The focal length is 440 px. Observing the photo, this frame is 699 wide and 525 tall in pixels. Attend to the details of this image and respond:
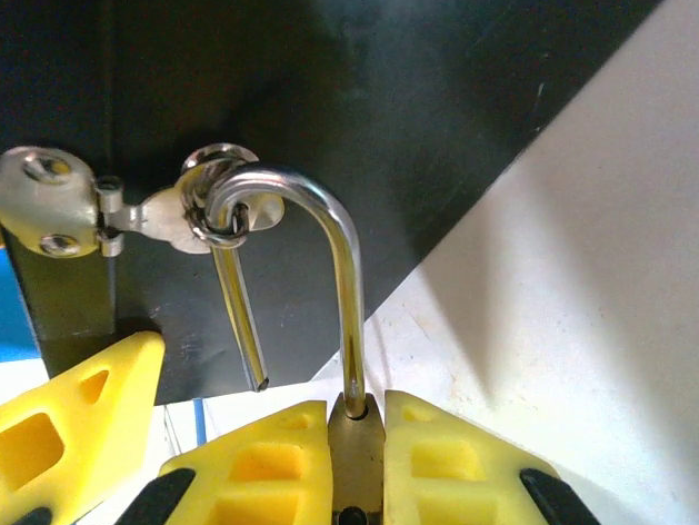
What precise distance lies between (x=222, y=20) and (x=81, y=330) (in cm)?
7.3

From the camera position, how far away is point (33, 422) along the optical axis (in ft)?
0.28

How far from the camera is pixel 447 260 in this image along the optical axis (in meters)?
0.10

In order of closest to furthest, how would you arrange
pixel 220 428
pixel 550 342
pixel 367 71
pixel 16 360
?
pixel 367 71
pixel 550 342
pixel 220 428
pixel 16 360

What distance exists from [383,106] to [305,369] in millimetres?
116

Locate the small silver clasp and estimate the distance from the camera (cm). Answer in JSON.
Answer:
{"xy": [165, 214], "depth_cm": 6.4}

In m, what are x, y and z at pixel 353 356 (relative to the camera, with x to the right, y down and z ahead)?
(0.001, 0.017, 0.079)

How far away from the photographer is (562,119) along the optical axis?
0.253 feet

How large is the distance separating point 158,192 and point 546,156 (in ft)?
0.22

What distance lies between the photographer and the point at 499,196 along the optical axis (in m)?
0.09

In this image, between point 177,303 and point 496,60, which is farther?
point 177,303

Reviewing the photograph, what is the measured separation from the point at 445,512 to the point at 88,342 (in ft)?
0.27

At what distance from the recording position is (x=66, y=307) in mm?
82

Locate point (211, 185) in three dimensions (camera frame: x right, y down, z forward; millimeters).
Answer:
(-19, -11, 61)

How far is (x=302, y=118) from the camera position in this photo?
0.201 ft

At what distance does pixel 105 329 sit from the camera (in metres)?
0.09

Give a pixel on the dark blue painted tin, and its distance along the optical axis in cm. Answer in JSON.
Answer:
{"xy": [386, 86], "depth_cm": 6.2}

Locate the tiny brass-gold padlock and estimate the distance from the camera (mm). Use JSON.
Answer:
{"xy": [356, 448], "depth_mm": 78}

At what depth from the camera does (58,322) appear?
0.09 m
